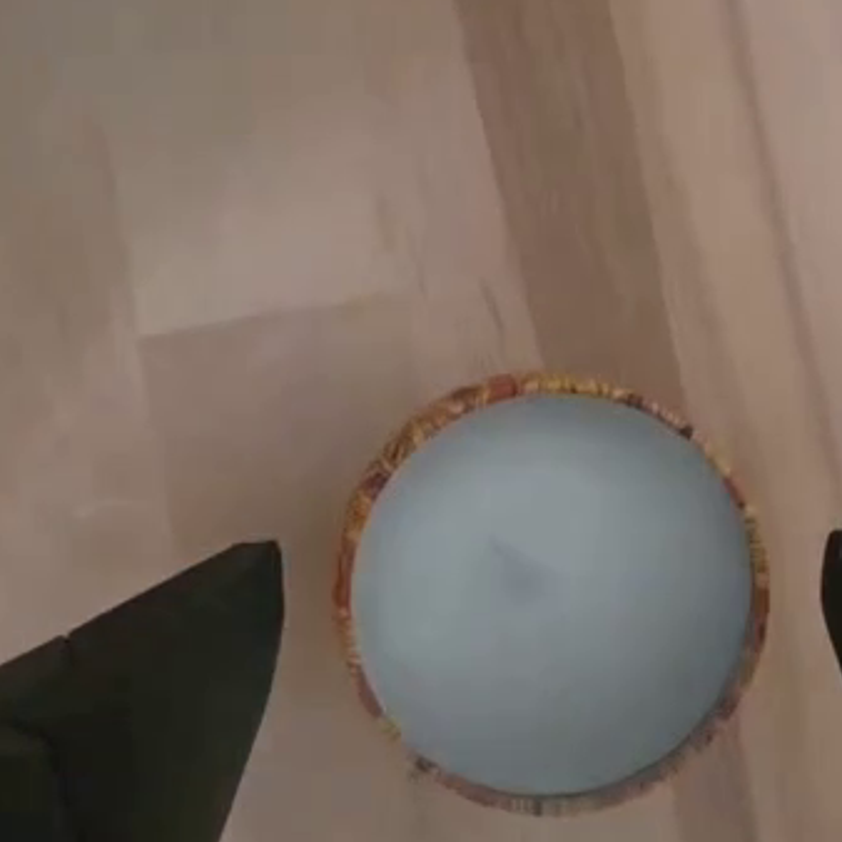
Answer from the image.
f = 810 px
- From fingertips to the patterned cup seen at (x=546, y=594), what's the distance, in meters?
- 0.006 m
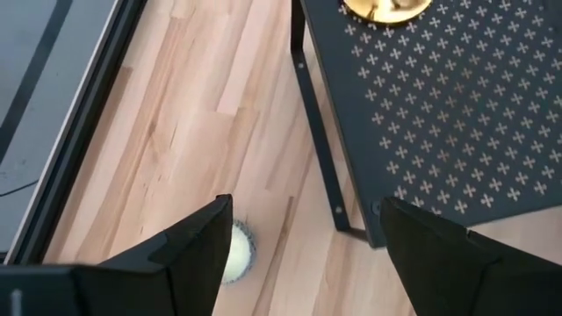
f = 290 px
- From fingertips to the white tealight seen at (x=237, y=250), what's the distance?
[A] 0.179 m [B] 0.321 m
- [A] 0.179 m
